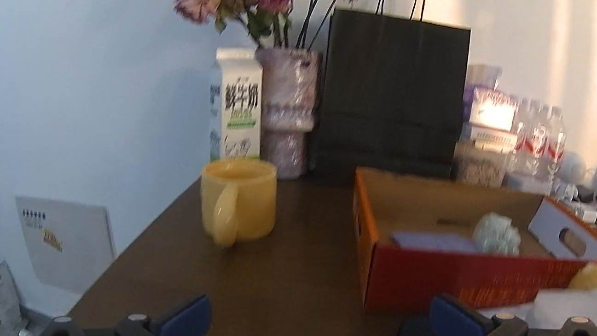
If the pale green puff stays put and the yellow mug is nudged sideways toward it, is the yellow mug nudged right or left? right
From the camera's view, does putting your hand on the left side of the pale green puff and pushing move the pale green puff toward the yellow mug? no
